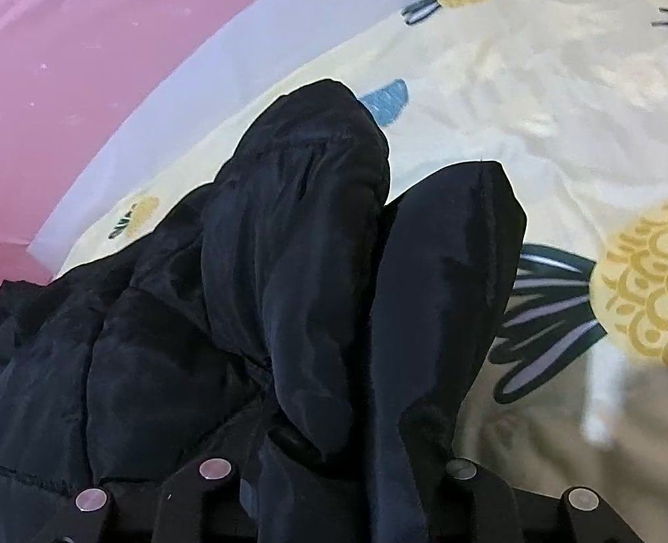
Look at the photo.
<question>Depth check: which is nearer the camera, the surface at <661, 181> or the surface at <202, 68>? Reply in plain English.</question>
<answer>Between the surface at <202, 68> and the surface at <661, 181>, the nearer to the camera turns out to be the surface at <661, 181>.</answer>
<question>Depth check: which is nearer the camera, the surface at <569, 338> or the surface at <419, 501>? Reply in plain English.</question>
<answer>Between the surface at <419, 501> and the surface at <569, 338>, the nearer to the camera turns out to be the surface at <419, 501>.</answer>
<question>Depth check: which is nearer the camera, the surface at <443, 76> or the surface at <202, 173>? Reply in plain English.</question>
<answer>Between the surface at <202, 173> and the surface at <443, 76>, the nearer to the camera turns out to be the surface at <443, 76>.</answer>
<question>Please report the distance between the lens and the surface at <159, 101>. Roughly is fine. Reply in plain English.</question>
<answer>From where the picture was taken, the surface at <159, 101> is about 713 millimeters away.</answer>
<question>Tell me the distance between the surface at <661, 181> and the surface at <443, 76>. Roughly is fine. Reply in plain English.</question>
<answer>The distance from the surface at <661, 181> to the surface at <443, 76> is 294 millimeters.</answer>
